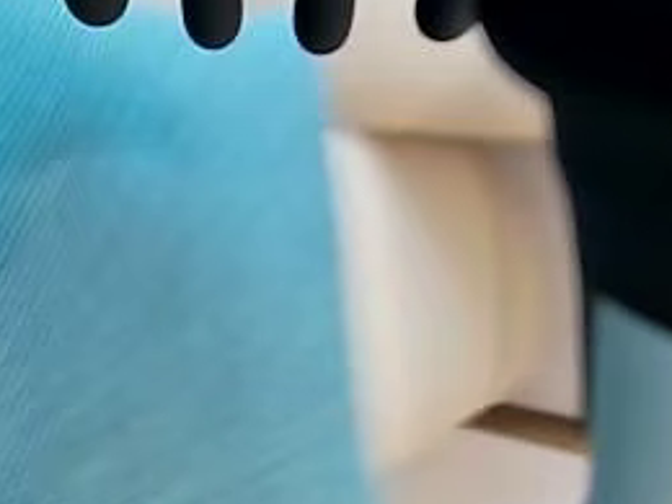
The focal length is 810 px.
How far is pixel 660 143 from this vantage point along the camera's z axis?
0.062 m

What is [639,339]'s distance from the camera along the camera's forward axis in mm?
80

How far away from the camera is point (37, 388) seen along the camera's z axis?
188mm

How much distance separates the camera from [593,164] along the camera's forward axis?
70 millimetres

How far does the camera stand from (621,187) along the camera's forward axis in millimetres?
69

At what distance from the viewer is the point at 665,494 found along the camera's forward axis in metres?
0.094

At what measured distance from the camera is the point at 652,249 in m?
0.071

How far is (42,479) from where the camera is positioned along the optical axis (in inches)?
7.25

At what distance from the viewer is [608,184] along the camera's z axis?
70 millimetres
